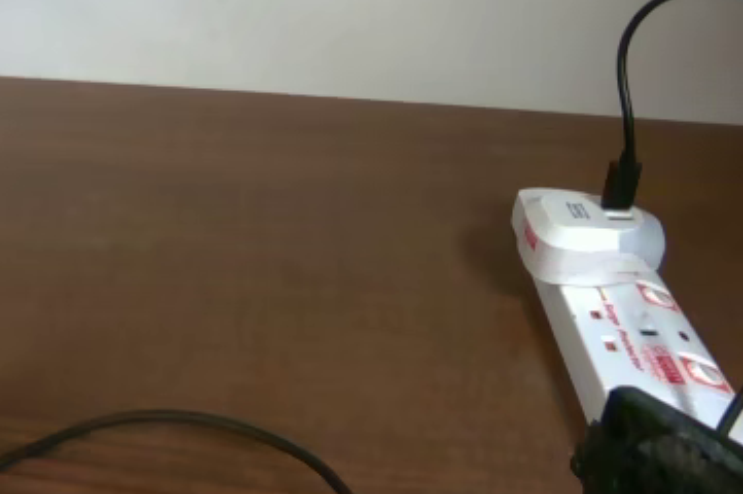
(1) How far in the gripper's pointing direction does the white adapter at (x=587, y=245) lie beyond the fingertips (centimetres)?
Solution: 22.7cm.
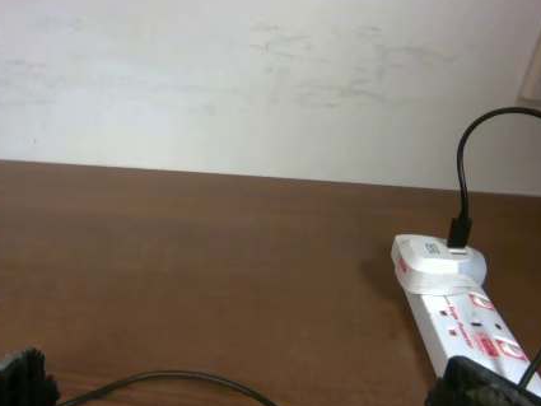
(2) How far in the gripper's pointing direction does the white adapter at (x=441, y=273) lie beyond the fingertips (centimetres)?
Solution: 22.4cm.
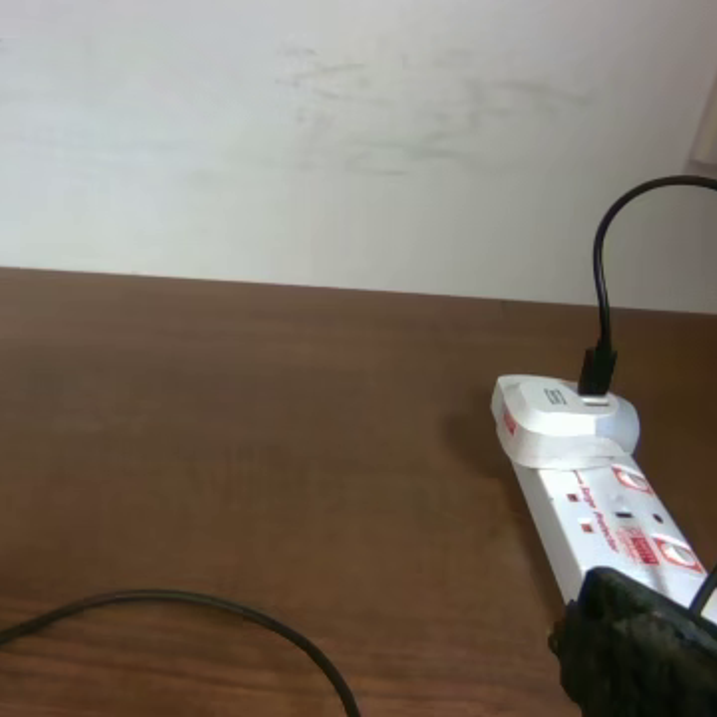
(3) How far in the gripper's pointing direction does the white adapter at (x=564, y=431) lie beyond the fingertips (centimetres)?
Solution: 22.7cm.
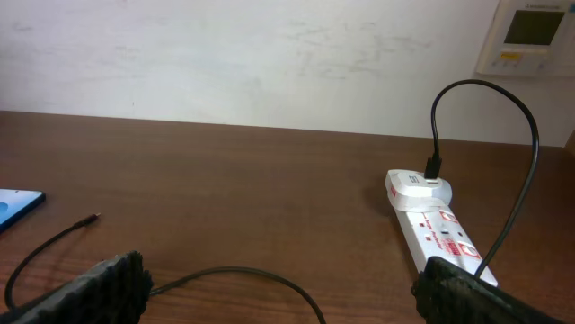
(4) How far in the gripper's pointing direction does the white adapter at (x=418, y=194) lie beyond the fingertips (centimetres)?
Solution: 22.7cm.
